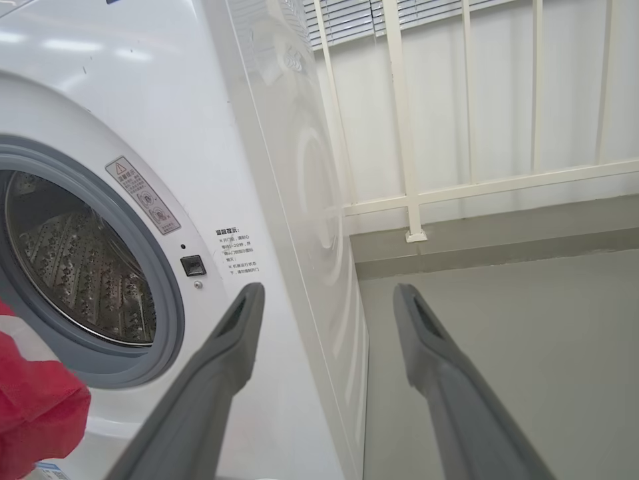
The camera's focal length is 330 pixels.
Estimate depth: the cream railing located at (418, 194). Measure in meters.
1.235 meters
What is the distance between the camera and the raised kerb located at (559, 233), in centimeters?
109.8 centimeters
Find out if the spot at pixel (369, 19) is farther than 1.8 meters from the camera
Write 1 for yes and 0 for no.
0
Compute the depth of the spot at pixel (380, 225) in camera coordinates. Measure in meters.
1.385 meters
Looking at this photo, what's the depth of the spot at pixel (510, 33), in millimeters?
1091 millimeters
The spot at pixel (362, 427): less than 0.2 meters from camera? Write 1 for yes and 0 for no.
0
